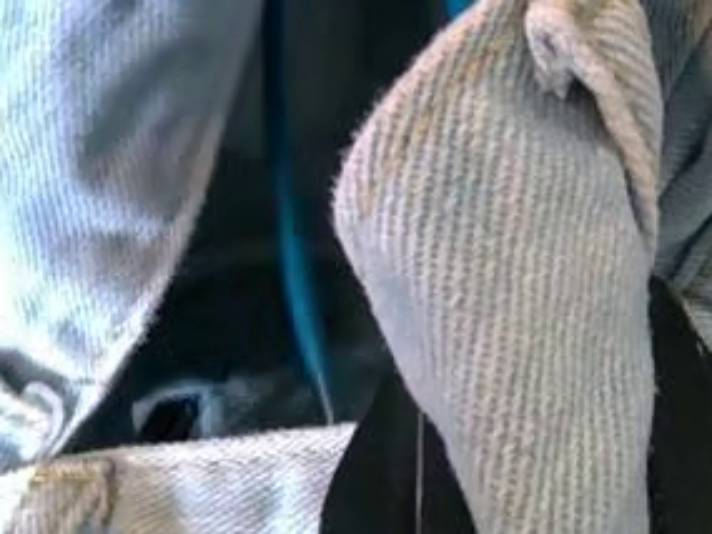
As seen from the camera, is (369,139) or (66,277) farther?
(66,277)

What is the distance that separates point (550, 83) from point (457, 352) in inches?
0.71

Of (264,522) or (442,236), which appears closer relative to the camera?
(442,236)

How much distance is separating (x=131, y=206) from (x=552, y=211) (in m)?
0.068

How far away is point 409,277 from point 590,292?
0.012 m

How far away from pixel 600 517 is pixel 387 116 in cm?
2.8

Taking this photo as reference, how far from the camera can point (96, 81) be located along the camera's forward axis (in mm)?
112

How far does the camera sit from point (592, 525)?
63 millimetres

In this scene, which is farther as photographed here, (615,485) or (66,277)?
(66,277)

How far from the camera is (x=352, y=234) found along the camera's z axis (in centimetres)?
6.4

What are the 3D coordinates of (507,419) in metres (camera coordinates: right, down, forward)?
(0.009, 0.009, 0.062)

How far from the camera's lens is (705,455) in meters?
0.071

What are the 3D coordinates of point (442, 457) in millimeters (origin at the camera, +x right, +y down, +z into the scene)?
(6, 12, 69)

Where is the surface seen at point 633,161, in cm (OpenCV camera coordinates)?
(1.9, -0.7, 6.6)

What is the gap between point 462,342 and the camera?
2.47 inches

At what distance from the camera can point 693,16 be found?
0.097 metres

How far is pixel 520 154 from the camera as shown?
6.2cm

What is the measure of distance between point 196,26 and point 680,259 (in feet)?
0.194

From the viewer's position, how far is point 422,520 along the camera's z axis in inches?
2.60

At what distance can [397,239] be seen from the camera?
0.205ft
